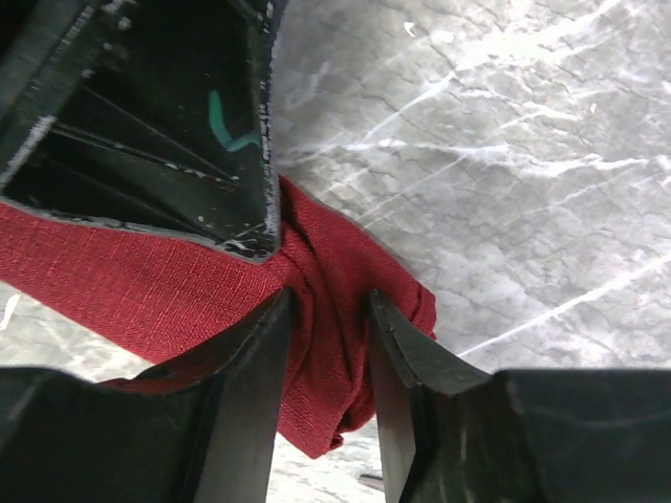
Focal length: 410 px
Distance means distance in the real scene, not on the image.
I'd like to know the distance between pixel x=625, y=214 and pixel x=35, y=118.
Roughly 180 millimetres
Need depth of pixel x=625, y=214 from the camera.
Roughly 153 millimetres
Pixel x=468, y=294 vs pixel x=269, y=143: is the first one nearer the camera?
No
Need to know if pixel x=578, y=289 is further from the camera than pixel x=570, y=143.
Yes
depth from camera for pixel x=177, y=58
Roughly 84 millimetres
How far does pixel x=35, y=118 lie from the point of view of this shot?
Roughly 72 millimetres
